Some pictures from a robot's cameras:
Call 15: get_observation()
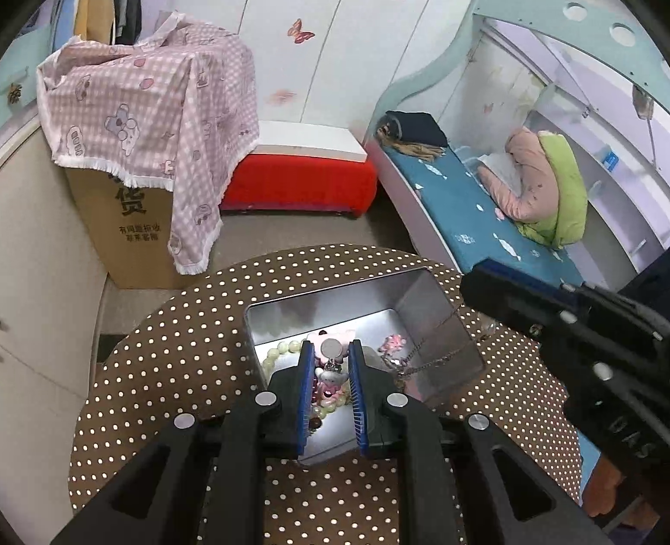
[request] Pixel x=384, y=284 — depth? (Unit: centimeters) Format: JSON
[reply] {"value_cm": 19.5}
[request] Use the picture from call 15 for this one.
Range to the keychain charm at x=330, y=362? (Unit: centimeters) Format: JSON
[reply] {"value_cm": 12.0}
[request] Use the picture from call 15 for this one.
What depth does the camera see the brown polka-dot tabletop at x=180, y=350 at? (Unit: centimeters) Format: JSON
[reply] {"value_cm": 17.7}
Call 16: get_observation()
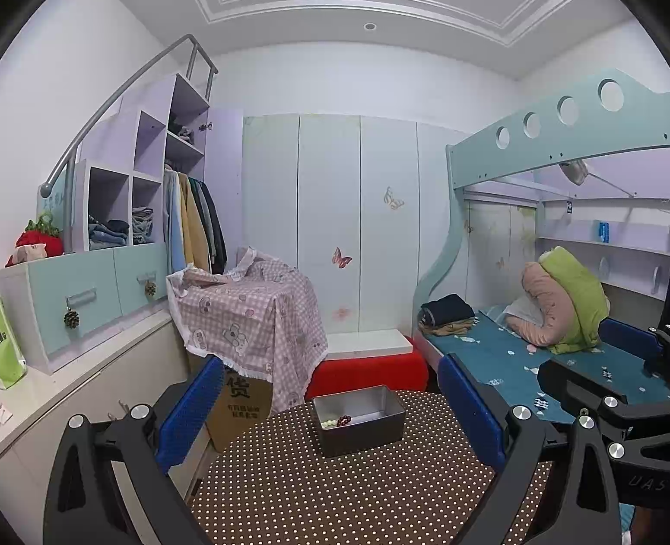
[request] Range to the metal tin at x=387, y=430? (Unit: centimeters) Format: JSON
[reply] {"value_cm": 38.1}
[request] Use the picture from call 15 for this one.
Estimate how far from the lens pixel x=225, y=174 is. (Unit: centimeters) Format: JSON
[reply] {"value_cm": 77.5}
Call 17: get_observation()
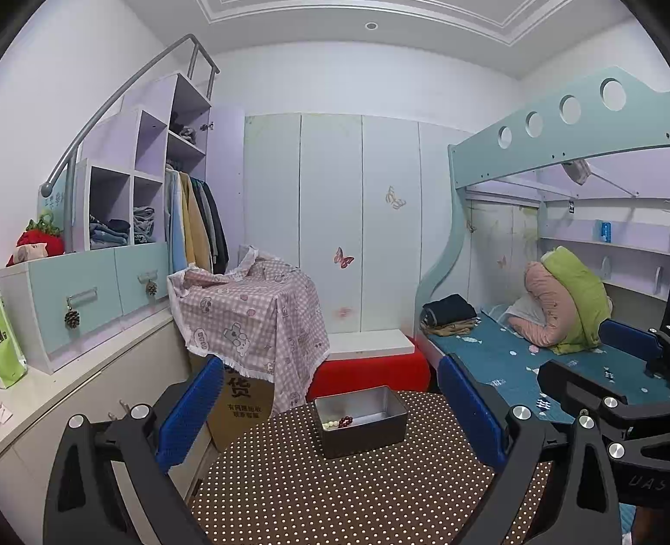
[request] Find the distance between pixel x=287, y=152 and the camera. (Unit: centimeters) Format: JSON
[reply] {"value_cm": 159.3}
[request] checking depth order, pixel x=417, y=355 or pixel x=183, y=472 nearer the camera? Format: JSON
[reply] {"value": "pixel x=183, y=472"}
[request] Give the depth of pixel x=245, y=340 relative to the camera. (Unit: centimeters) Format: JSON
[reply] {"value_cm": 93.1}
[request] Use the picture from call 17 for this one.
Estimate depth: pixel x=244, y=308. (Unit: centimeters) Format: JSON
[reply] {"value_cm": 93.8}
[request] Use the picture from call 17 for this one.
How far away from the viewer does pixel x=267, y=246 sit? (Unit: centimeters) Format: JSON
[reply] {"value_cm": 166.6}
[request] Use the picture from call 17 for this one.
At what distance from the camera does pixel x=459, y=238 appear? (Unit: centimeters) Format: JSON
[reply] {"value_cm": 171.8}
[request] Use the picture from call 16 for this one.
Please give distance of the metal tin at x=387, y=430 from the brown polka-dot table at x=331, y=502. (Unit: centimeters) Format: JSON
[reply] {"value_cm": 15.6}
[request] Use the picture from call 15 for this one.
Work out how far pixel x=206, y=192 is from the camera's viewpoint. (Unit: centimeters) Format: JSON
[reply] {"value_cm": 58.0}
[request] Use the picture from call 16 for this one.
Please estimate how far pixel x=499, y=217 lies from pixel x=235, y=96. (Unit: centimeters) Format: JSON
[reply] {"value_cm": 213.3}
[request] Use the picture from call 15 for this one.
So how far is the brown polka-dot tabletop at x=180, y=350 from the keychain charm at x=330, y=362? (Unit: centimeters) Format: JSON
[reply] {"value_cm": 13.2}
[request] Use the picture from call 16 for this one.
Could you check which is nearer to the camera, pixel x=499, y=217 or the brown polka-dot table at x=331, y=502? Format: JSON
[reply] {"value": "brown polka-dot table at x=331, y=502"}
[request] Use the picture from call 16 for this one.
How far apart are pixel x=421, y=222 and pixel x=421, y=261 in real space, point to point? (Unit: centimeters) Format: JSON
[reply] {"value_cm": 26.5}
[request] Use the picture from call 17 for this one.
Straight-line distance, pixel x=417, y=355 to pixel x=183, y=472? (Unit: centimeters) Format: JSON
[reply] {"value_cm": 138.2}
